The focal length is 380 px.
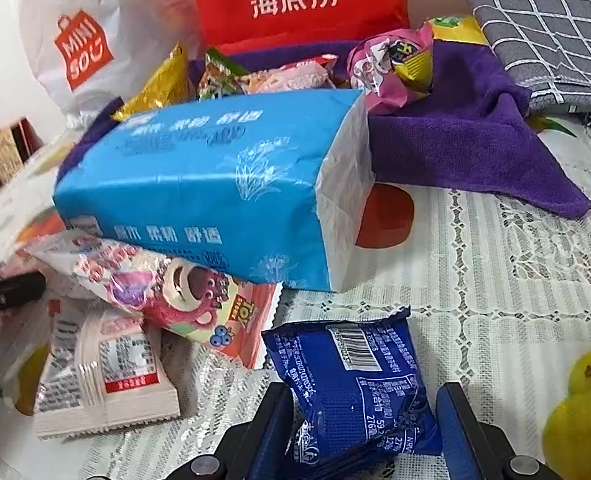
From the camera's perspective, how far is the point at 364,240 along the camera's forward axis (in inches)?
7.04

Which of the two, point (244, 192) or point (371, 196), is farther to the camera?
point (371, 196)

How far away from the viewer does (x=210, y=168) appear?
0.141 m

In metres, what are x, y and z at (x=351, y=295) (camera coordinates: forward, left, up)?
(0.155, -0.023, -0.023)

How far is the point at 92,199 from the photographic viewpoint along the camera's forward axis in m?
0.169

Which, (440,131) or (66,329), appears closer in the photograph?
(66,329)

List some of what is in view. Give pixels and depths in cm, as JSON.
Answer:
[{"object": "blue tissue pack", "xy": [214, 189], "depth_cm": 14.1}, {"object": "blue snack packet", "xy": [350, 394], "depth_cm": 10.0}]

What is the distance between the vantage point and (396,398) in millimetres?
98

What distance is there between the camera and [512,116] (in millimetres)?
183

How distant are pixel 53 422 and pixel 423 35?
32.2 centimetres

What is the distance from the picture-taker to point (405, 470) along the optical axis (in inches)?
3.80

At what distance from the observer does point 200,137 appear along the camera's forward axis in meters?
0.161

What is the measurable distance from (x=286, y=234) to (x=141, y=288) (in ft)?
0.205

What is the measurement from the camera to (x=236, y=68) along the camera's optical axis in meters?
0.284

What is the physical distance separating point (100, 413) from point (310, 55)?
0.364 m

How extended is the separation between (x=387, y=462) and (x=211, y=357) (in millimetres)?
79

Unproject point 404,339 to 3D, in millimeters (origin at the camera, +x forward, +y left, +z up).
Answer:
(118, -35, -32)

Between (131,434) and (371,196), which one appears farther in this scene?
(371,196)
